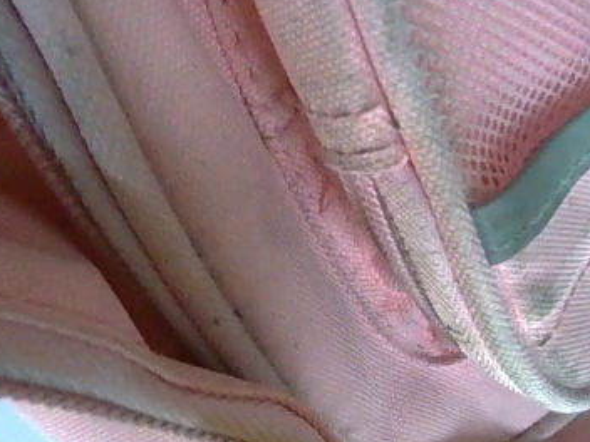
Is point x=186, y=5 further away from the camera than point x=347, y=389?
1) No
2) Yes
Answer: 1) No
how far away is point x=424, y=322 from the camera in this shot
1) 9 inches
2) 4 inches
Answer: 2) 4 inches
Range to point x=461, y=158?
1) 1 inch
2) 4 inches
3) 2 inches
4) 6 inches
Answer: 2) 4 inches
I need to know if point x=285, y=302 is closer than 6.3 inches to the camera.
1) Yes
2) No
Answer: 1) Yes
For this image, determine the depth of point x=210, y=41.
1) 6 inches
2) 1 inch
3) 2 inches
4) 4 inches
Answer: 4) 4 inches
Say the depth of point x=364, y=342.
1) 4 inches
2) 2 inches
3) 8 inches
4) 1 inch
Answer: 1) 4 inches
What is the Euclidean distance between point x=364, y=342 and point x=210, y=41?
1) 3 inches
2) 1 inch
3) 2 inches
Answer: 3) 2 inches
